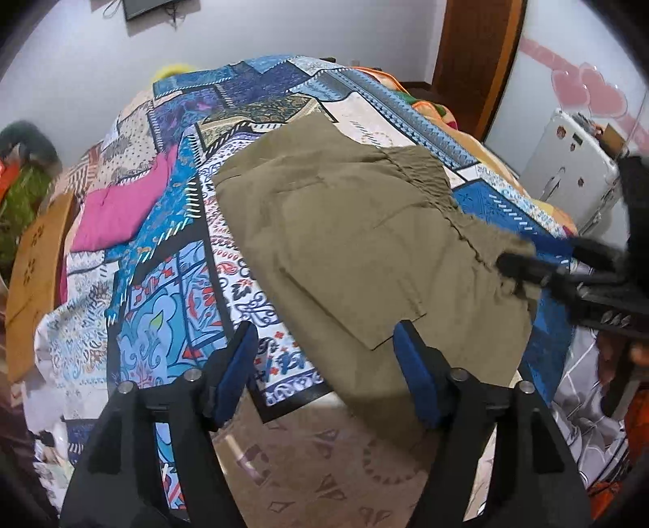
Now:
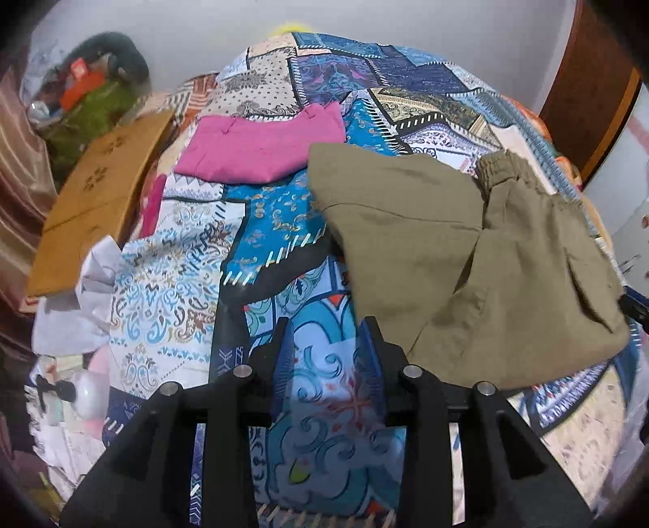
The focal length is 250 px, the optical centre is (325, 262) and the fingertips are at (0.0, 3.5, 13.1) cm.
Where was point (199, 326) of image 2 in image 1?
[97, 359]
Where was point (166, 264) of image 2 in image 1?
[74, 322]
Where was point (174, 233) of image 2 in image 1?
[73, 299]
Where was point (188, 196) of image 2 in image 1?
[82, 268]
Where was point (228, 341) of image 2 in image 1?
[115, 365]
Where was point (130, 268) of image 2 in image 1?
[54, 332]
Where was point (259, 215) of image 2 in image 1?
[126, 266]
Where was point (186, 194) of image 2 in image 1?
[80, 267]
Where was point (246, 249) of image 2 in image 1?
[117, 296]
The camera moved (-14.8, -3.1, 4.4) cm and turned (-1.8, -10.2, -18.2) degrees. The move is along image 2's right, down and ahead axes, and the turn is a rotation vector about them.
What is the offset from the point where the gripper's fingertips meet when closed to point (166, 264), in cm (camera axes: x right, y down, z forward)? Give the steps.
Same point in image 1: (74, 322)
Lens distortion: too large to triangulate
Depth by eye ≈ 21.1 cm
Right of the camera ≈ -15.7 cm
Down from the camera ≈ 0.2 cm
Offset = (right, down, depth) - fingertips = (-15.7, 0.2, 21.1) - (0.0, 3.5, 13.1) = (-15.7, -3.3, 8.0) cm
Would the fingertips close on that exact spot? no
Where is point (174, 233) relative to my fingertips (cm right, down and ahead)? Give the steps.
Same point in image 1: (73, 299)
Lens distortion: too large to triangulate
Depth by eye ≈ 21.4 cm
Right of the camera ≈ -14.9 cm
Down from the camera ≈ -2.8 cm
Offset = (right, down, depth) - fingertips = (-14.9, -2.8, 21.4) - (0.0, 3.5, 13.1) = (-14.9, -6.3, 8.3) cm
Would the fingertips close on that exact spot? no
